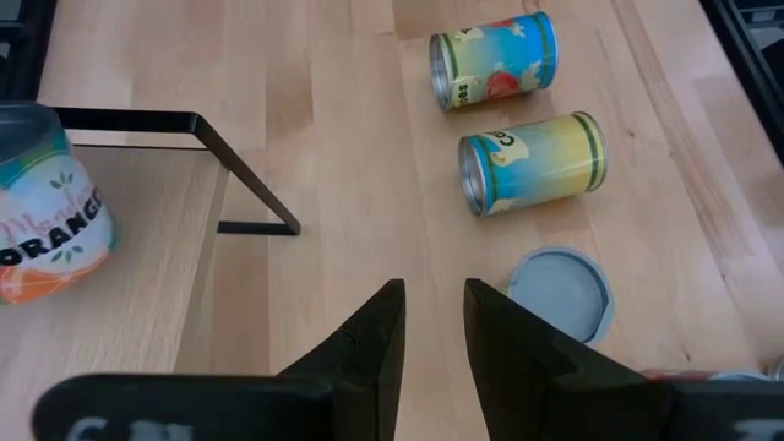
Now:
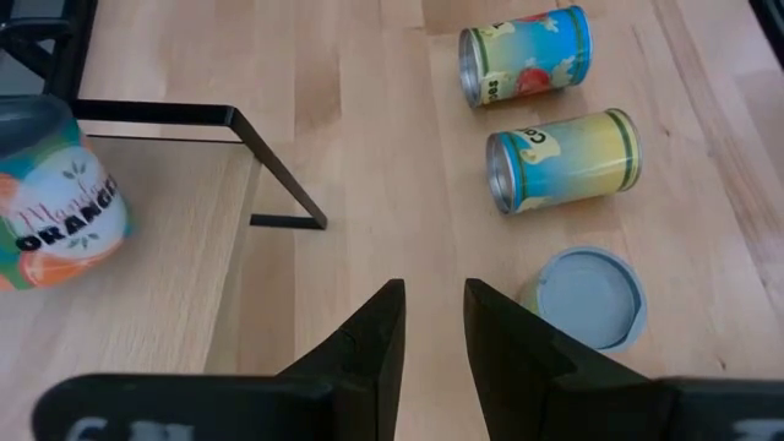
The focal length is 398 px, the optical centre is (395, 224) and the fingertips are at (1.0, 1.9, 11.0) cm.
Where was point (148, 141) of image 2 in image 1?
[117, 149]
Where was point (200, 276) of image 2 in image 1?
[165, 287]
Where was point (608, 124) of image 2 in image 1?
[574, 126]
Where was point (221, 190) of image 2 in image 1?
[187, 198]
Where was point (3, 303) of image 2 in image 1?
out of view
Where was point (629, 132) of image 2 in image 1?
[594, 135]
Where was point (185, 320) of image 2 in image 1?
[150, 332]
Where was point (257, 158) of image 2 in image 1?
[224, 165]
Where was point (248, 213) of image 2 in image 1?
[215, 221]
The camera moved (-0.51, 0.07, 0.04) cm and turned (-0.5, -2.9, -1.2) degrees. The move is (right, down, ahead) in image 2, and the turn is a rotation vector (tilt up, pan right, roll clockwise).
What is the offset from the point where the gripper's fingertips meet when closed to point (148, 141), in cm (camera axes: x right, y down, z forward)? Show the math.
In image 1: (117, 149)
Lens distortion: small
Corrected for the turn = (117, 149) rotated by (0.5, 2.9, 1.2) degrees = (147, 143)
Parallax in y = 143 - 141 = 2 px, too small to triangulate
Estimated depth ≈ 22.6 cm
Right of the camera ≈ -14.2 cm
Down from the camera ≈ -4.8 cm
From the fingertips = (right, down, depth) - fingertips = (-14.2, -4.8, 22.6) - (1.0, 1.9, 11.0) = (-15.2, -6.7, 11.6) cm
If I closed now, would that point be between the fingertips? no
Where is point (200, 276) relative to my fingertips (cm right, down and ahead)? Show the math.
In image 1: (165, 287)
Lens distortion: small
Corrected for the turn = (165, 287) rotated by (0.5, 2.9, 1.2) degrees = (190, 277)
Parallax in x = 190 - 200 = -10 px
Pixels from centre = 190 - 395 = -205 px
Depth = (focal length * move right - pixels from centre * move ahead) / parallax = (398 * (-0.51) - (-205) * 0.04) / (-10) = (-202.98 - (-8.2)) / (-10) = -194.78 / (-10) = 19.5 cm
Right of the camera = (x - centre x) * depth / focal length = (200 - 395) * 19.5 / 398 = -9.6 cm
Down from the camera = (y - centre y) * depth / focal length = (276 - 224) * 19.5 / 398 = 2.5 cm
From the fingertips = (right, down, depth) - fingertips = (-9.6, 2.5, 19.5) - (1.0, 1.9, 11.0) = (-10.6, 0.6, 8.5) cm
If I closed now, would that point be between the fingertips? no
